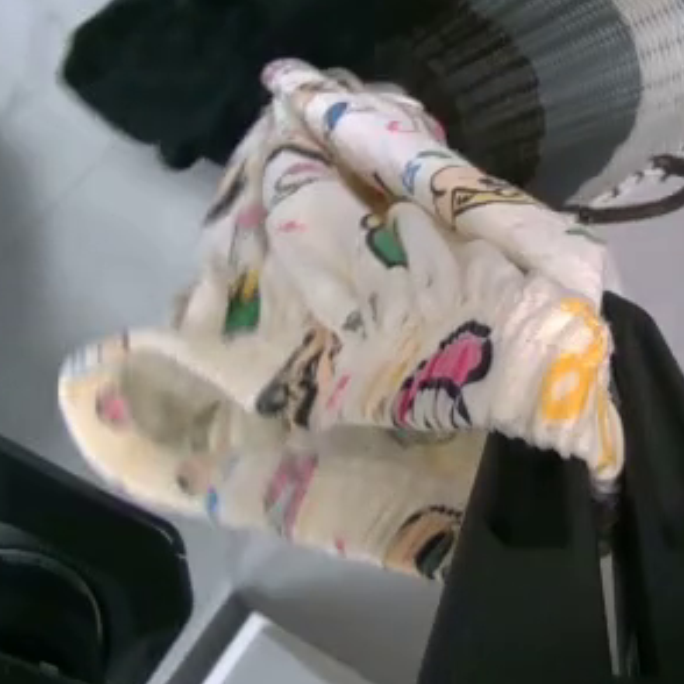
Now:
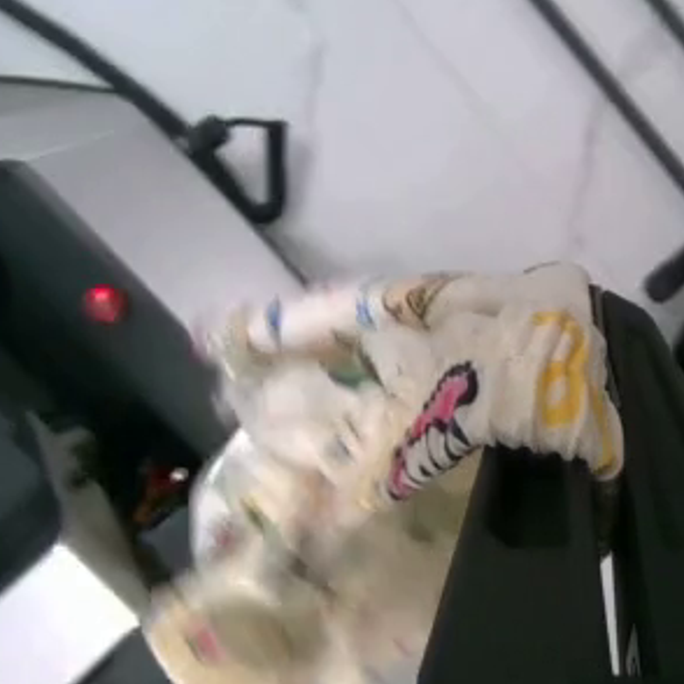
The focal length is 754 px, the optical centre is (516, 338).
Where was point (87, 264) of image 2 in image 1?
out of view
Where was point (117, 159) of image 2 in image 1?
out of view
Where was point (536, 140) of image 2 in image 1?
out of view
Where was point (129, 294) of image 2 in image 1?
out of view
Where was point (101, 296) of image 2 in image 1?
out of view
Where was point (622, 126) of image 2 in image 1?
out of view
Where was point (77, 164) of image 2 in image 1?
out of view
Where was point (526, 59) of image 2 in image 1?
out of view
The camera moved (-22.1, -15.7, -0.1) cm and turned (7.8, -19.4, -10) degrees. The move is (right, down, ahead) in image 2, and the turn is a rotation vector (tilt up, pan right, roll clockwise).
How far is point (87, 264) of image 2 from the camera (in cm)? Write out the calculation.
Match in image 1: out of view, so can't triangulate
Depth by eye ≈ 55.2 cm
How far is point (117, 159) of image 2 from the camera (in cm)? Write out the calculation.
Match in image 1: out of view, so can't triangulate
Depth by eye ≈ 56.4 cm
